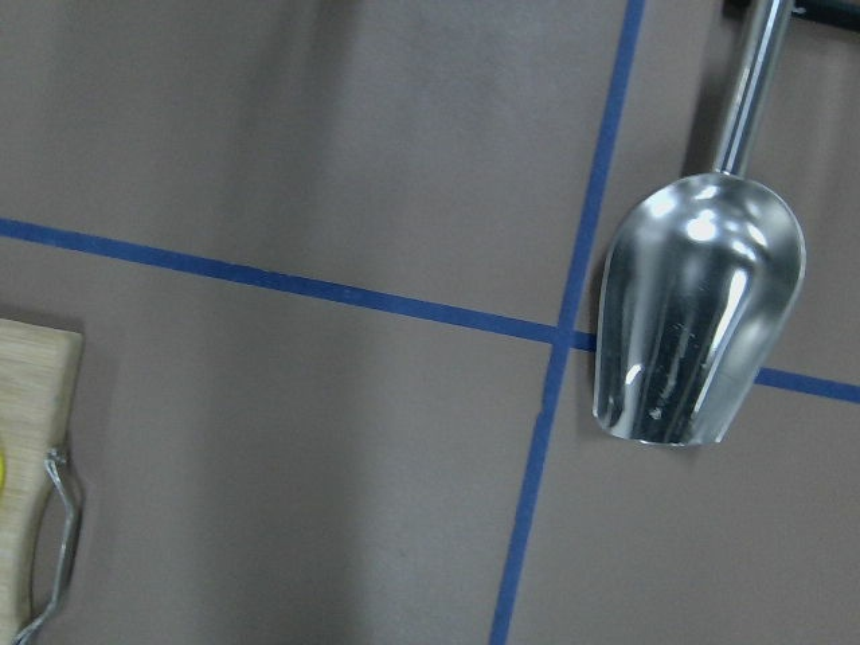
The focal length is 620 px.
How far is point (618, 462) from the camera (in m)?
0.353
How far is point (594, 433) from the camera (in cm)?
35.2
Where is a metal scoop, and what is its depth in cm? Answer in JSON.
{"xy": [706, 258], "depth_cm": 31.1}
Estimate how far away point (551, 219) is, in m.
0.348
